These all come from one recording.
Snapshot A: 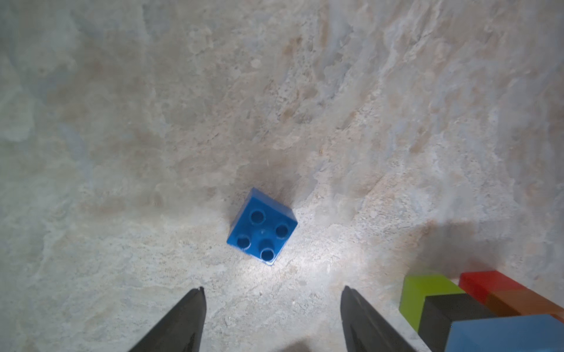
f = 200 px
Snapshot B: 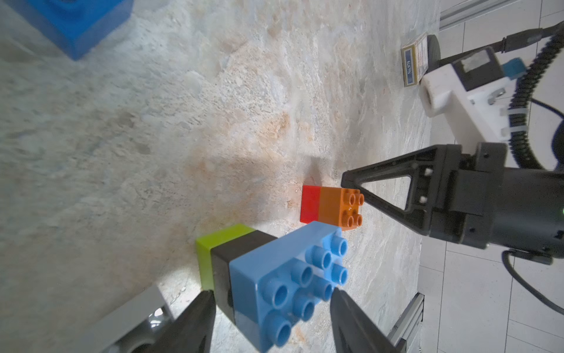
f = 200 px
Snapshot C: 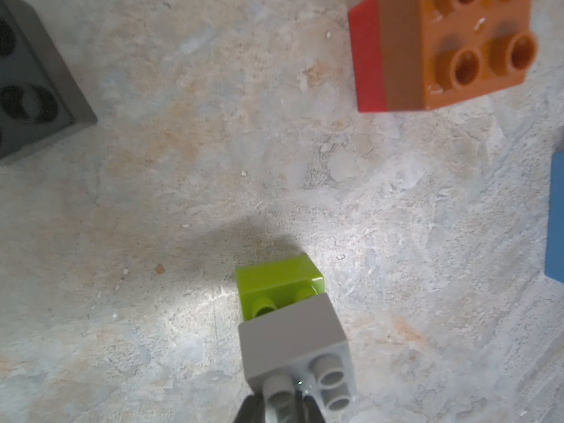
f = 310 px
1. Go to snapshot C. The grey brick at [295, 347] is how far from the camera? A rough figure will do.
Maybe 0.09m.
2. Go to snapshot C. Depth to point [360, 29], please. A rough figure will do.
Roughly 0.10m from the viewpoint.
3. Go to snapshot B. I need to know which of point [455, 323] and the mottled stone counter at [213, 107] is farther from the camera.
Point [455, 323], I'd say.
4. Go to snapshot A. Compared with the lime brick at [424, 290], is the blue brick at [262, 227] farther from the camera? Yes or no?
No.
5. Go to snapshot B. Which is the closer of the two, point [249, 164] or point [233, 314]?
Point [233, 314] sits closer.
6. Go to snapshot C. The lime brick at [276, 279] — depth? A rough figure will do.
The camera is 0.11m from the lime brick at [276, 279].
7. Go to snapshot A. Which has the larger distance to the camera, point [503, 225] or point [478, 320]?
The more distant is point [503, 225].
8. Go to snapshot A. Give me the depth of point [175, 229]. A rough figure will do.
About 0.12m from the camera.
